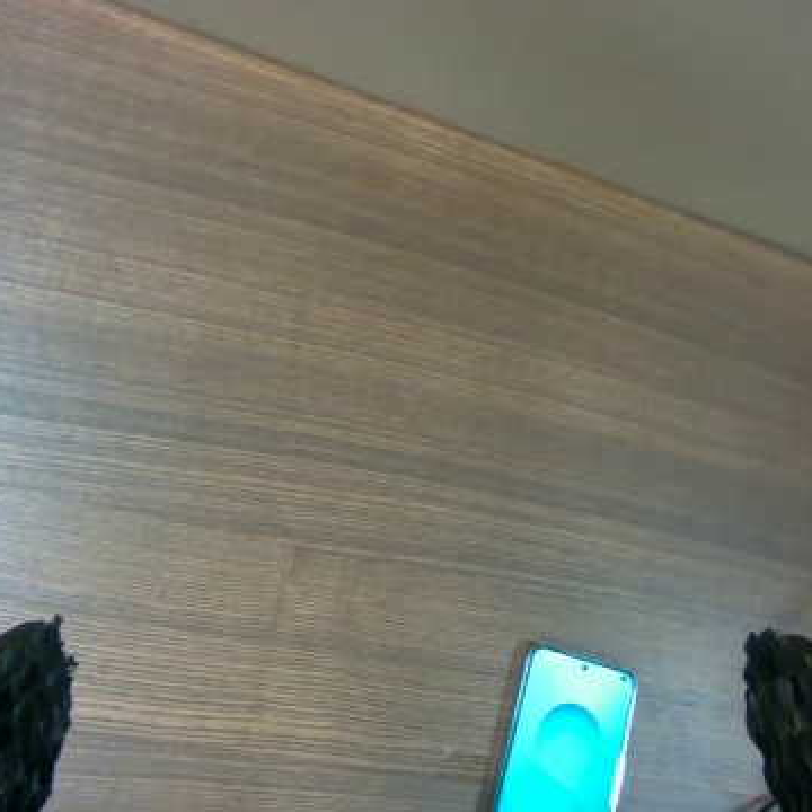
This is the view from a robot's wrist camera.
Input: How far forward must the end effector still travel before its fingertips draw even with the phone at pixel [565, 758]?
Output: Roughly 0.206 meters.
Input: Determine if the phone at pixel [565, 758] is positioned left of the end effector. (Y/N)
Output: N.
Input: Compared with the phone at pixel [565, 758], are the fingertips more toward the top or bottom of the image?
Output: Top.
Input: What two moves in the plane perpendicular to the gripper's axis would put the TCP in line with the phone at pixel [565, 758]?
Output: 0.078 meters right and 0.280 meters down.
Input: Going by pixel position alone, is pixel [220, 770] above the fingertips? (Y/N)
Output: N.
